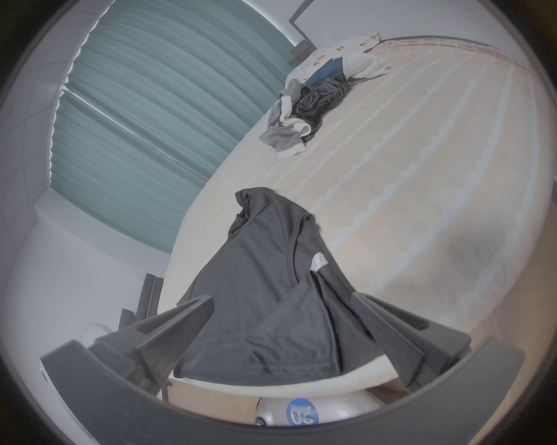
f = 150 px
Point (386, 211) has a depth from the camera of 16.3 centimeters.
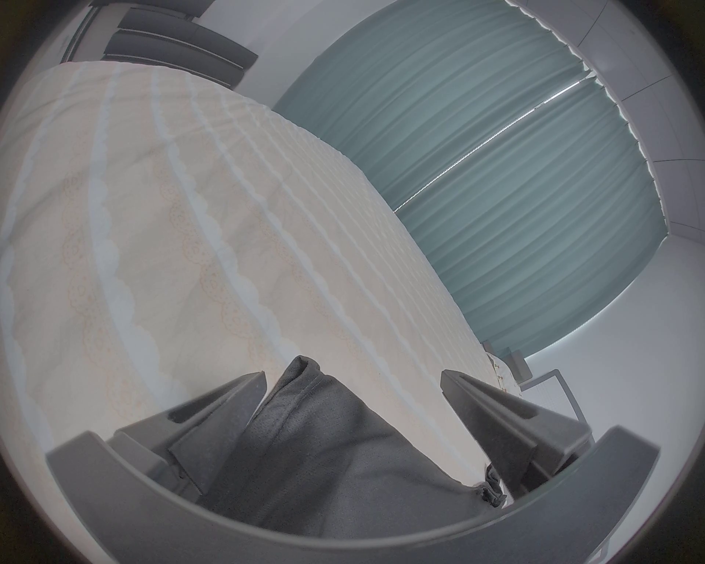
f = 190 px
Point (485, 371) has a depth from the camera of 74.5 centimeters.
